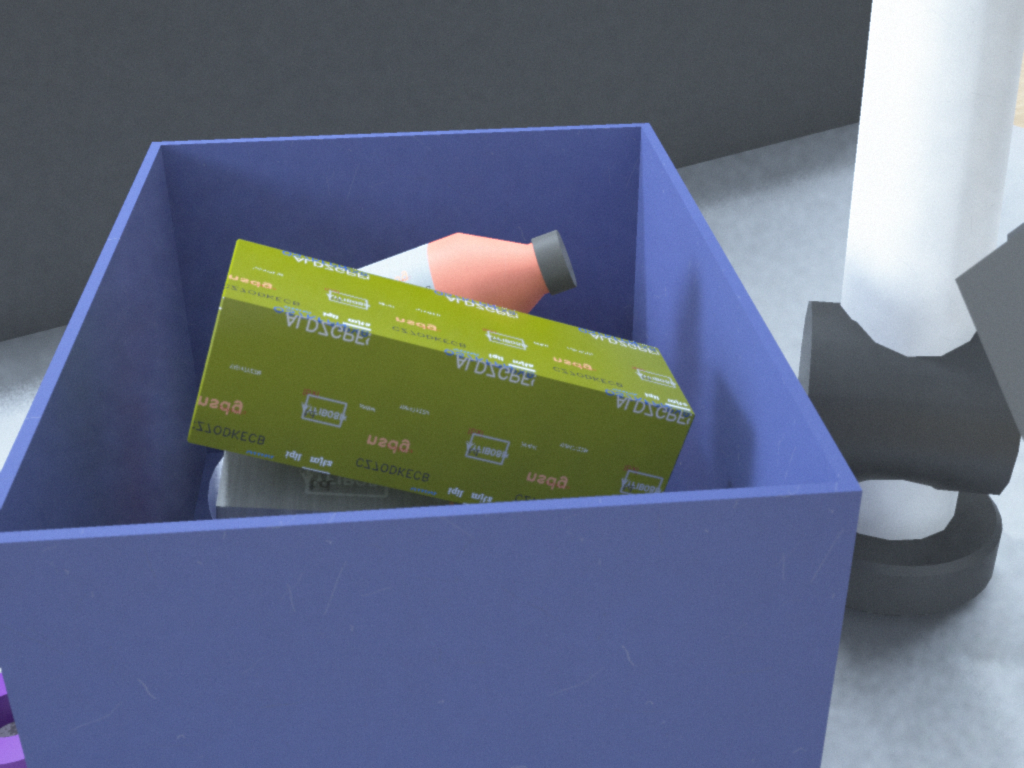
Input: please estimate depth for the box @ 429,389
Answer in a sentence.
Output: Seen from the camera, the box @ 429,389 lies at a depth of 527 mm.
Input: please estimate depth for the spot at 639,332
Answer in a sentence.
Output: Seen from the camera, the spot at 639,332 lies at a depth of 827 mm.
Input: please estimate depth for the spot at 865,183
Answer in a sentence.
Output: Seen from the camera, the spot at 865,183 lies at a depth of 678 mm.
